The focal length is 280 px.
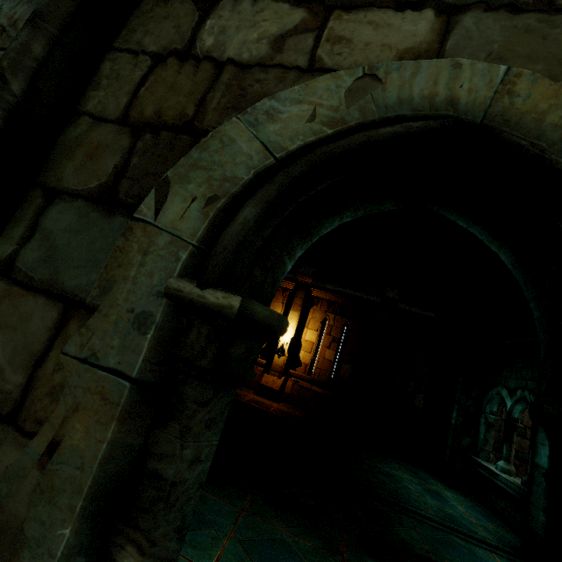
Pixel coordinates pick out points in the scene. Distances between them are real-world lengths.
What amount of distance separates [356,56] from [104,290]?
994mm

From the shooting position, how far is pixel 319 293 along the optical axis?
1265 centimetres

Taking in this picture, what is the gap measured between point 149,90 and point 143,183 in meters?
0.36

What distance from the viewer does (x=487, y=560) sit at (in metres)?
4.43

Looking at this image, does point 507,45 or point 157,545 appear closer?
point 157,545

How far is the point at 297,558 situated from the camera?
308 cm

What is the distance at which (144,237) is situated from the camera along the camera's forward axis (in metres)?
0.78

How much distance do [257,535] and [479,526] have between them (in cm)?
533

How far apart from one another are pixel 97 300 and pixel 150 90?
71 centimetres

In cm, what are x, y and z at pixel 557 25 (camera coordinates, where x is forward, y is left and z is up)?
(77, -76, 70)

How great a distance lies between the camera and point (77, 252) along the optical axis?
798 millimetres

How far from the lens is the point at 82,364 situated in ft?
2.30

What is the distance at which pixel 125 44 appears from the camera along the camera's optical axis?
40.5 inches

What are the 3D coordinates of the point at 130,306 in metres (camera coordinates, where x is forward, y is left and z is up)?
(0.73, 0.39, -0.06)

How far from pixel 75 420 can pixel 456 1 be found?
62.0 inches

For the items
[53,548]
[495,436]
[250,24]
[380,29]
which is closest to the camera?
[53,548]

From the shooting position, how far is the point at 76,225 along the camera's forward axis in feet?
2.72

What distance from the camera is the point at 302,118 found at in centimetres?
81

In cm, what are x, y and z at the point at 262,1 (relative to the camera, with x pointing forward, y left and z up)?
(98, 7, 97)

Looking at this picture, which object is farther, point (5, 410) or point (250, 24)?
point (250, 24)

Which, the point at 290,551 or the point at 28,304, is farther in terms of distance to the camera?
the point at 290,551

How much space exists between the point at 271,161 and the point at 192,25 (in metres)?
0.68

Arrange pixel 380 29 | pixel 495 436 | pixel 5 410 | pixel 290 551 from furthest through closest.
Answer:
pixel 495 436 → pixel 290 551 → pixel 380 29 → pixel 5 410
